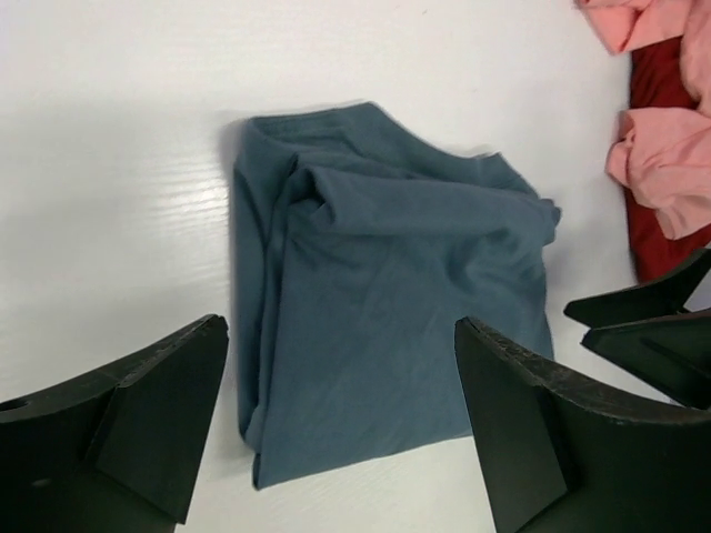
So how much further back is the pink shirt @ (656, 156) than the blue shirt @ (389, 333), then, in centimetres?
21.2 centimeters
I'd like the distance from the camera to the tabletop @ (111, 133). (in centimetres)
19.3 centimeters
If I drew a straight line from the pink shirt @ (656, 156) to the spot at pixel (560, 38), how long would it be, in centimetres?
18.3 centimeters
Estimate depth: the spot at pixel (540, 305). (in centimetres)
34.5 centimeters
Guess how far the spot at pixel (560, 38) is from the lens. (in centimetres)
38.6 centimeters
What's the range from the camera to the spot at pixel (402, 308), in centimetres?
26.0 centimeters
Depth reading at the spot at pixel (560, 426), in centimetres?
7.4 centimeters
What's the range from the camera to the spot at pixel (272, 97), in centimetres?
23.4 centimeters
